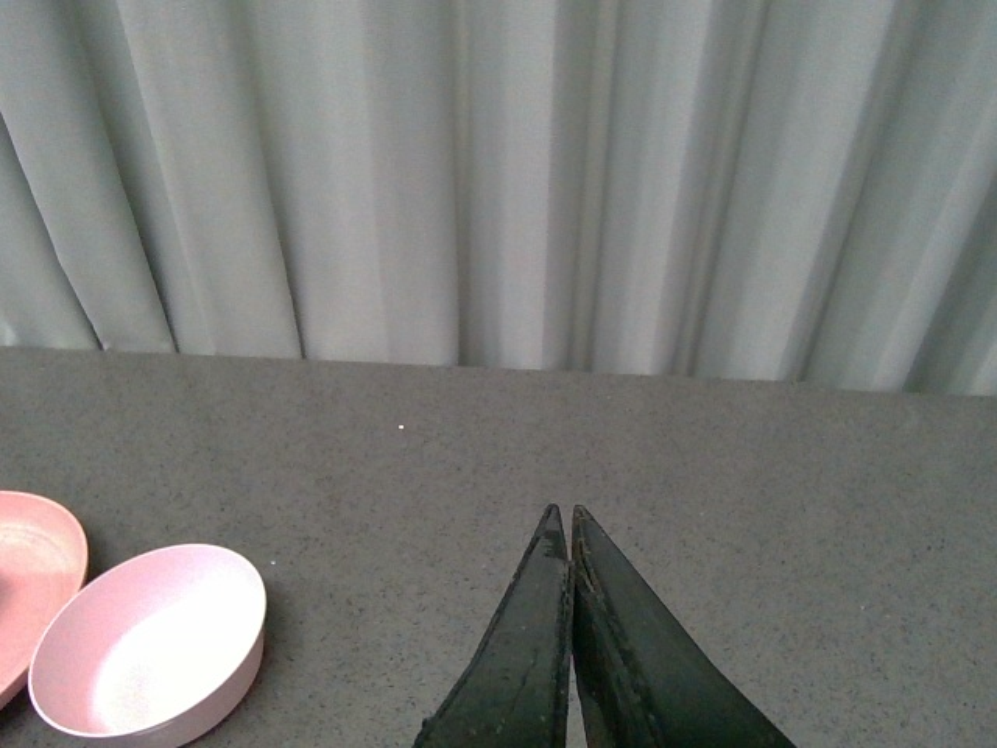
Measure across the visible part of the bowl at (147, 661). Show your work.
Physical size: about 12.4 cm
Edge pixels: (42, 638), (261, 651)
Apparent size = sqrt((261 - 42)^2 + (651 - 638)^2) = 219 px
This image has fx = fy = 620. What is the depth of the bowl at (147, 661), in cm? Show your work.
Depth = focal length * physical size / apparent size = 620 * 12.4 / 219 = 35.1 cm
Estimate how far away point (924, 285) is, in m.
0.607
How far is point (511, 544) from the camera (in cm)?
46.6
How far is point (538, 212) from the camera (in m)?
0.596
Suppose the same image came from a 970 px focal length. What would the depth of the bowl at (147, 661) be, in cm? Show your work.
Depth = focal length * physical size / apparent size = 970 * 12.4 / 219 = 54.9 cm
